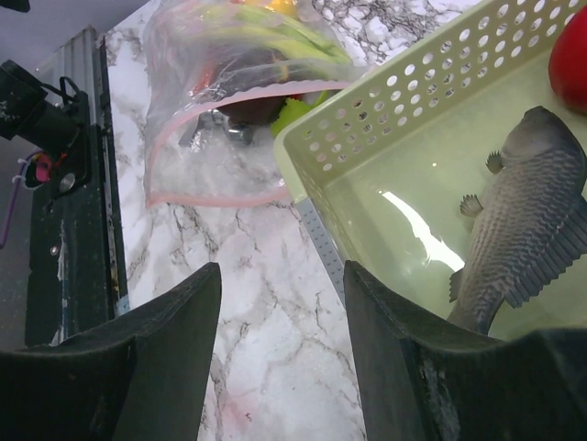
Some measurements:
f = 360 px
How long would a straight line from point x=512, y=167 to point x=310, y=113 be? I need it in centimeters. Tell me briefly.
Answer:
Going straight from point x=512, y=167 to point x=310, y=113 covers 14.5 centimeters.
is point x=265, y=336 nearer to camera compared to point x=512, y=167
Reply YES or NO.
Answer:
NO
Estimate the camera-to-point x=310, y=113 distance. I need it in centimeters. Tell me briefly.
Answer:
Measured from the camera, point x=310, y=113 is 27.0 centimeters away.
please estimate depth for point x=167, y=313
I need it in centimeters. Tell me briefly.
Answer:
Point x=167, y=313 sits 9.1 centimeters from the camera.
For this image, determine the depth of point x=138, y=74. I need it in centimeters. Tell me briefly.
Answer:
The z-distance from the camera to point x=138, y=74 is 55.4 centimeters.
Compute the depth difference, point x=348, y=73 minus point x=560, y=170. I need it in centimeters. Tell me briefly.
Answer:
From the viewpoint, point x=348, y=73 is farther than point x=560, y=170 by approximately 8.9 centimeters.
